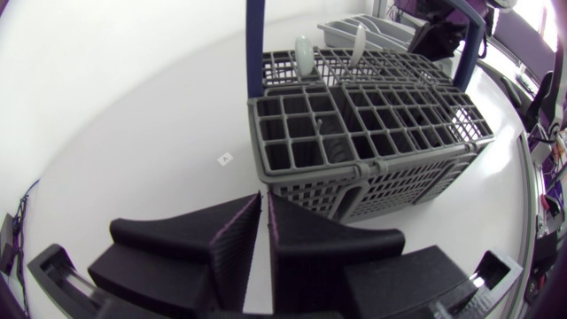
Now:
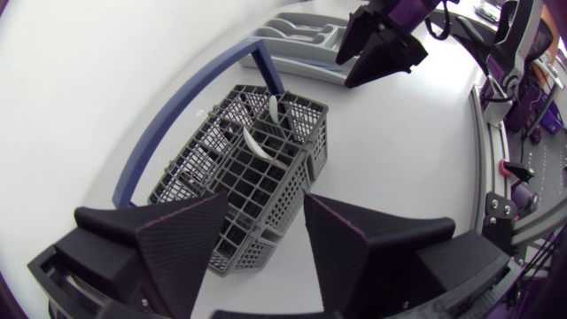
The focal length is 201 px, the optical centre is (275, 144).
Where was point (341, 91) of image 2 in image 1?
hidden
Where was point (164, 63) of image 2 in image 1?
[233, 15]
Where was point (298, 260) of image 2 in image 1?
hidden
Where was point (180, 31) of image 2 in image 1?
out of view
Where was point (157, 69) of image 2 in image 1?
[224, 18]
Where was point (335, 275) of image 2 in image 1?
on the gripper
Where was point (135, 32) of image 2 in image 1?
out of view
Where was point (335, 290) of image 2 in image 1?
on the gripper
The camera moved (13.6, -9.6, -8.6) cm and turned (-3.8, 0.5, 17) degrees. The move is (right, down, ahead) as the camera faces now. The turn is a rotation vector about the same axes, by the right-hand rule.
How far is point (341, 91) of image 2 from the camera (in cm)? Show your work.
In image 1: hidden, so can't triangulate
Estimated depth ≈ 39.6 cm
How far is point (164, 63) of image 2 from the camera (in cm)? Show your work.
In image 1: (233, 15)
Lens distortion: too large to triangulate
Estimated depth ≈ 58.2 cm
